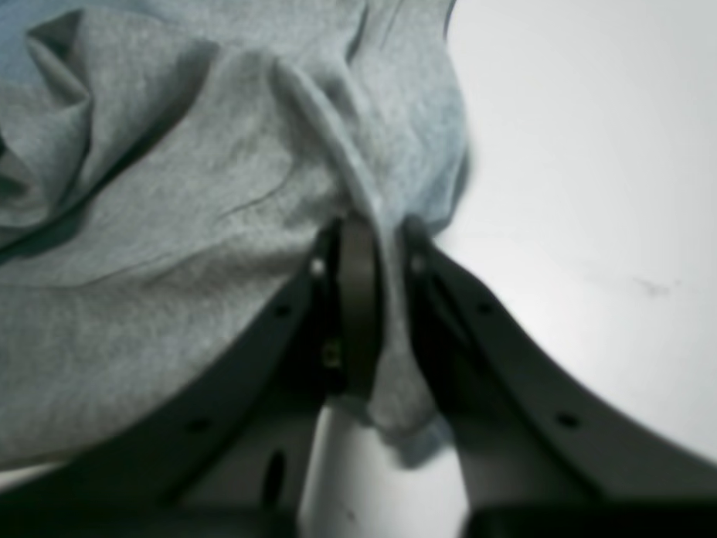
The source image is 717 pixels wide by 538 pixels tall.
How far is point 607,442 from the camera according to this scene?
0.166ft

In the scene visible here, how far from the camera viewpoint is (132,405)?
12.9 centimetres

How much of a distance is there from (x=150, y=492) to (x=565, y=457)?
0.047m

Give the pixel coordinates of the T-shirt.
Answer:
(161, 246)

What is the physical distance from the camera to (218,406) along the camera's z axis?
62 millimetres

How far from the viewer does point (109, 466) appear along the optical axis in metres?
0.052

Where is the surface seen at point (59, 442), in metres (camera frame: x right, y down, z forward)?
(-0.089, 0.052, 0.133)

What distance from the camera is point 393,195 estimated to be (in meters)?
0.116

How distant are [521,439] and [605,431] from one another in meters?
0.011

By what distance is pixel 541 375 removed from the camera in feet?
0.205

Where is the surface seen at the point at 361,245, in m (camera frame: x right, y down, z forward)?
(0.001, -0.006, 0.099)

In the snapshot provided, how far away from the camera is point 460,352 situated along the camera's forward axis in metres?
0.076

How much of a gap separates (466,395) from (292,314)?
0.036 m

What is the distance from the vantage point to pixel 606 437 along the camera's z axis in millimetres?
51

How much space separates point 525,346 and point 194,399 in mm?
52
